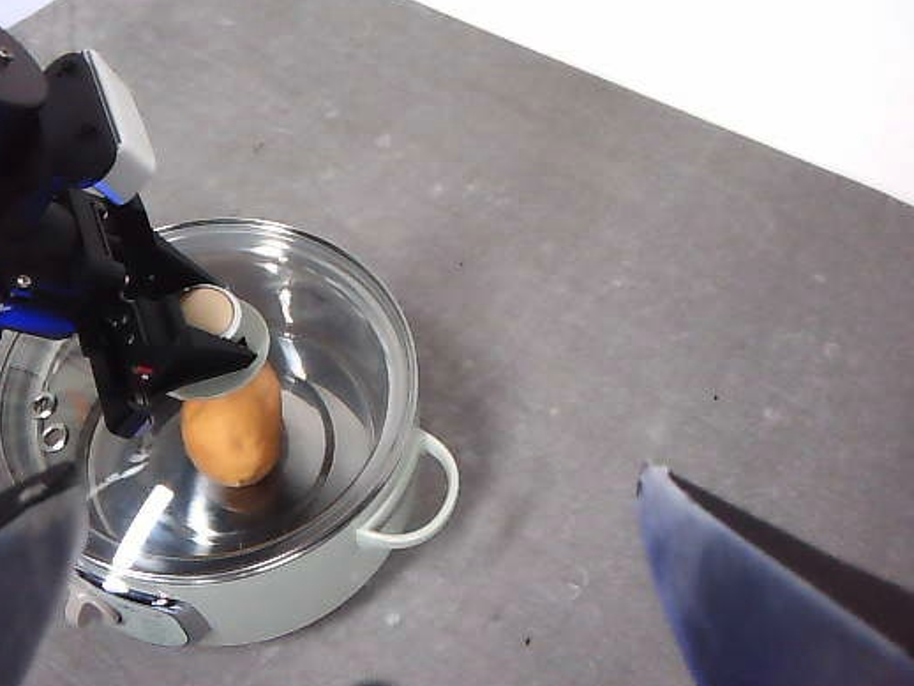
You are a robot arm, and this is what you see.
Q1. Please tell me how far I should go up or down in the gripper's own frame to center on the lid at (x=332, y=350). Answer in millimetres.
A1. down by 135 mm

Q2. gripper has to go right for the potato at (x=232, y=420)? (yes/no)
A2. no

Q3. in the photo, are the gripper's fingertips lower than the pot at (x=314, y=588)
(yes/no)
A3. no

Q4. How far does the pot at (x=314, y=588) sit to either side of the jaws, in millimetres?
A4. left by 27 mm

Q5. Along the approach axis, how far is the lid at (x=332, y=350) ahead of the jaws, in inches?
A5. roughly 14.9 in

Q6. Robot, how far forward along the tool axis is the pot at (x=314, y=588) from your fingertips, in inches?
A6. roughly 9.8 in

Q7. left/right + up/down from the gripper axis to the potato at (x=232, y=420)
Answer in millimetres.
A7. left by 79 mm and down by 154 mm

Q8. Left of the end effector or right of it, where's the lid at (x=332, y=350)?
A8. left

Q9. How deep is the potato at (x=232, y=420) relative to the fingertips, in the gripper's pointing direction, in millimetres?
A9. roughly 314 mm

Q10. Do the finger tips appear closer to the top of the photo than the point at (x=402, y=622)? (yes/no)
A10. yes

